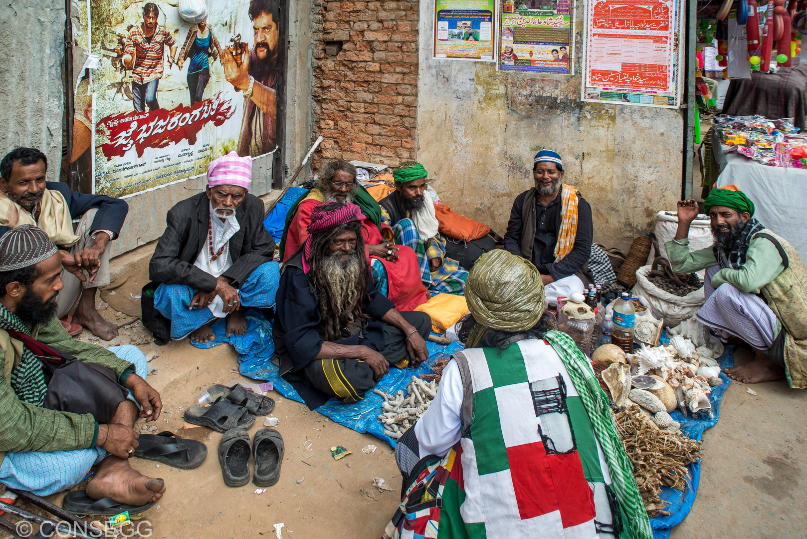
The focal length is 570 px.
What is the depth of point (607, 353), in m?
4.08
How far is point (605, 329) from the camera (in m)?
4.59
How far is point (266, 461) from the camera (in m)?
3.39
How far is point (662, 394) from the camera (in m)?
3.77
